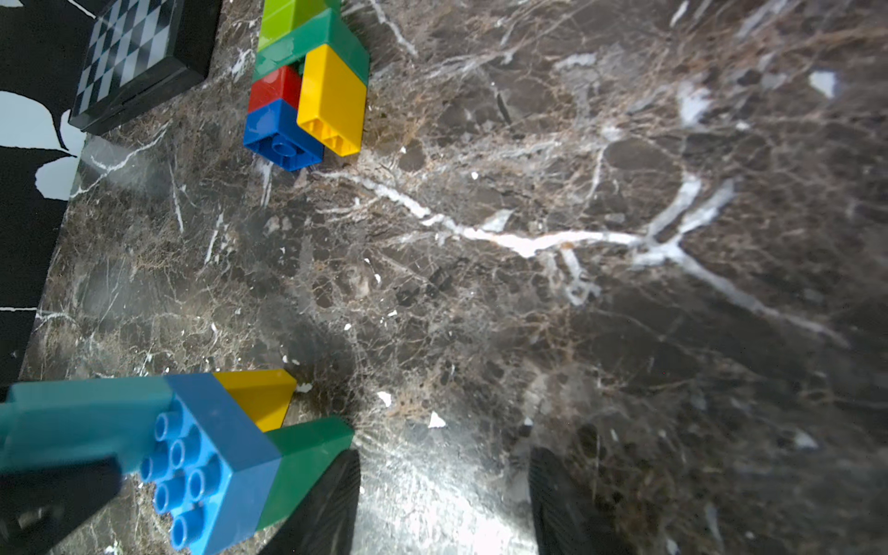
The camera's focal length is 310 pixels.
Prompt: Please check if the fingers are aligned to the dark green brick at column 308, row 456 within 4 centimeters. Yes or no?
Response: no

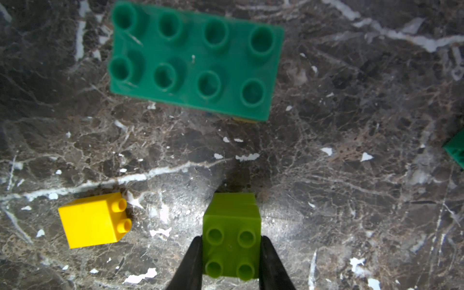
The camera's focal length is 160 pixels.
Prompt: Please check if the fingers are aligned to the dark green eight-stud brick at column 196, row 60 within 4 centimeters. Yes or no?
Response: no

